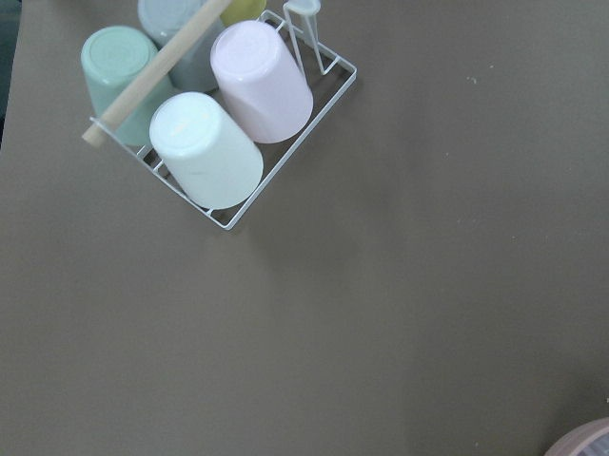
Work out whether the surface at column 379, row 268 or the surface at column 242, row 134 is the more distant one.
A: the surface at column 379, row 268 B: the surface at column 242, row 134
A: the surface at column 379, row 268
Give me the range from the camera to the cup rack @ column 351, row 72.
A: 494 millimetres B: 108 millimetres C: 1054 millimetres D: 231 millimetres
A: 494 millimetres
From the surface at column 415, row 159, how far is the cup rack @ column 351, row 72?
A: 66 millimetres B: 122 millimetres
B: 122 millimetres
Measure the surface at column 242, row 213 to the surface at column 33, row 434, straight line.
A: 305 millimetres B: 585 millimetres
A: 305 millimetres
How much distance lies between the surface at column 504, row 51 and the surface at column 338, row 33, point to point?
A: 185 millimetres B: 407 millimetres
A: 185 millimetres
